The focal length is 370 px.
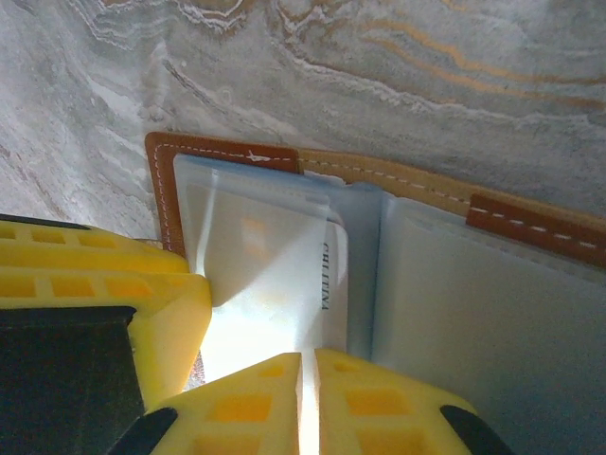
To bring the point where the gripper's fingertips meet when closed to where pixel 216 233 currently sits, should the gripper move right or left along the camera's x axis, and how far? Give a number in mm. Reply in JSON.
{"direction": "left", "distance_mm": 27}

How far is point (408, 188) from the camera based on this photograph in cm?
7.7

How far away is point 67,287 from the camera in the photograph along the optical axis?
8.4 cm

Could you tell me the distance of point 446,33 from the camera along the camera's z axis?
65 mm

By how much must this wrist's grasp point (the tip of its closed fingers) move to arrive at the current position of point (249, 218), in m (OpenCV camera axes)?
(-0.015, -0.038, 0.003)

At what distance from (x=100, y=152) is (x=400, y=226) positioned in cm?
12.2

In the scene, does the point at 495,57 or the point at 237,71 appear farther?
the point at 237,71

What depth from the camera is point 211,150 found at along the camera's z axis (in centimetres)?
10.5

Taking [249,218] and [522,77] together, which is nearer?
[522,77]

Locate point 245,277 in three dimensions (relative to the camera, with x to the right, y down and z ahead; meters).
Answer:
(-0.017, 0.014, 0.105)

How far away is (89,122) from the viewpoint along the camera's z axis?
140 millimetres

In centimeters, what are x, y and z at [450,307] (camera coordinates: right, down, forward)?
(3.0, 1.6, 7.6)

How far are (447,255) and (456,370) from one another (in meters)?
0.03

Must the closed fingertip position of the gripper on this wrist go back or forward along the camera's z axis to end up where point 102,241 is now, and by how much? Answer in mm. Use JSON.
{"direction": "forward", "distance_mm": 21}

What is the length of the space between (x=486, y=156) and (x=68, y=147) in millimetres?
161

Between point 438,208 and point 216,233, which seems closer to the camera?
point 438,208

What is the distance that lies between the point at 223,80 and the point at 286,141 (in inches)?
0.95

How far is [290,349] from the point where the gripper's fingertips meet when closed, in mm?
12

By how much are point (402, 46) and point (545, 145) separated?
0.03 m

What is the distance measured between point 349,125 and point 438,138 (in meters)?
0.02

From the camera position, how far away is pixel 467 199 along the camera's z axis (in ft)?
0.23

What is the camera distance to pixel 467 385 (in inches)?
3.11

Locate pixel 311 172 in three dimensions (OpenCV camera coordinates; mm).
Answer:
(2, -13, 89)

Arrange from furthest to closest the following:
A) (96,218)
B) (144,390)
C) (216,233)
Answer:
(96,218), (216,233), (144,390)

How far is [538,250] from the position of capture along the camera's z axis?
0.212ft

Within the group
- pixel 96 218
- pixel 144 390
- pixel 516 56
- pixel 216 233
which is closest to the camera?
pixel 516 56

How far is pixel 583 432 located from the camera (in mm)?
68
